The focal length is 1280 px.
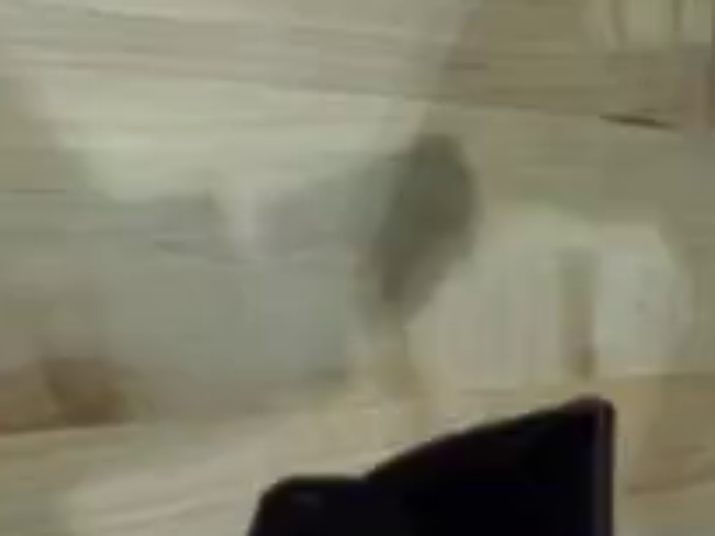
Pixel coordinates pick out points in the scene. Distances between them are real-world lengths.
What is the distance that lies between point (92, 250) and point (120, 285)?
0.01 m

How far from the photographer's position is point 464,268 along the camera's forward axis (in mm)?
408

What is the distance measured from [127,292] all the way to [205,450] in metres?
0.05

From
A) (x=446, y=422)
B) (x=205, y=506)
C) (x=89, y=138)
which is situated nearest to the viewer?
(x=89, y=138)

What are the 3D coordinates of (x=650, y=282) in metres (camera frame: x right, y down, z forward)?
(0.104, 0.005, 0.449)

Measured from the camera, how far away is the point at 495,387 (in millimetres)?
419

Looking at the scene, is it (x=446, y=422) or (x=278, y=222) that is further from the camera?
(x=446, y=422)

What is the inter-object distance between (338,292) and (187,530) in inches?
3.13

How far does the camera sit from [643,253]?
0.45m

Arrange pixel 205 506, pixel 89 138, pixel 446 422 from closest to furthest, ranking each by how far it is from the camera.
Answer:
pixel 89 138 → pixel 205 506 → pixel 446 422

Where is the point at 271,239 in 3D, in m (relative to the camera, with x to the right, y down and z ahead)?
(-0.023, -0.008, 0.373)

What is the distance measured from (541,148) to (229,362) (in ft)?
0.41

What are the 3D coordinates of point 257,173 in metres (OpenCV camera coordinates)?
(-0.026, -0.026, 0.368)

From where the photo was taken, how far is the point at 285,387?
381 millimetres

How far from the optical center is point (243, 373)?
14.72 inches

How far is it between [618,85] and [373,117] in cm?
9.6

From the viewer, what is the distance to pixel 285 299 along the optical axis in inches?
14.84

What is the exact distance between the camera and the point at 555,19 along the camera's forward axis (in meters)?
0.41

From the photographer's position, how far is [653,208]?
0.45m

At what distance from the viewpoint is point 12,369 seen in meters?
0.34

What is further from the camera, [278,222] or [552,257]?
[552,257]

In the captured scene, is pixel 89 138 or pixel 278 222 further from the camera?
pixel 278 222

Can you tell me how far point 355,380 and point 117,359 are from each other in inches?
2.86
